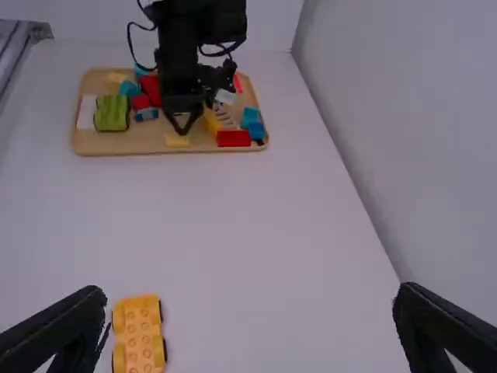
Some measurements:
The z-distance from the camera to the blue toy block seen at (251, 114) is 657 mm.
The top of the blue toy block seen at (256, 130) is 28 mm above the work surface.
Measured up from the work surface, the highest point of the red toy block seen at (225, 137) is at 26 mm.
